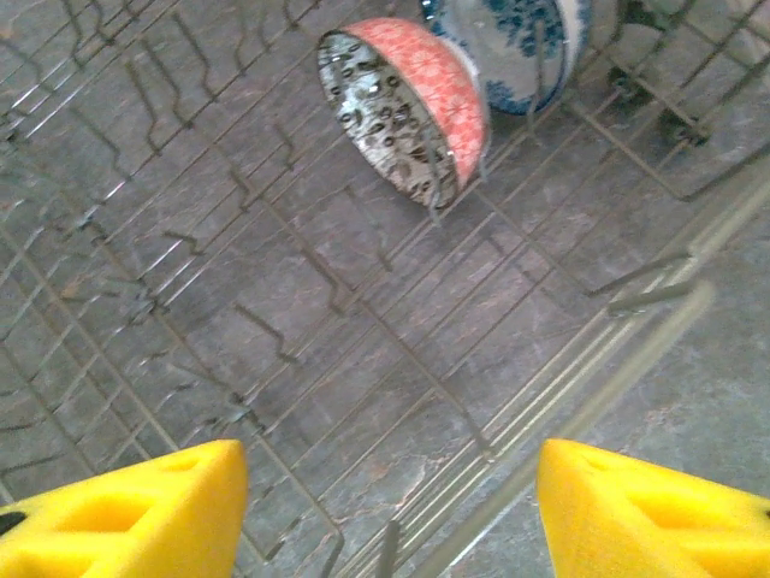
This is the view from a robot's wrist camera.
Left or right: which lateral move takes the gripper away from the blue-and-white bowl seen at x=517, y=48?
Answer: left
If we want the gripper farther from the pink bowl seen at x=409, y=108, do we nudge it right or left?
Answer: left
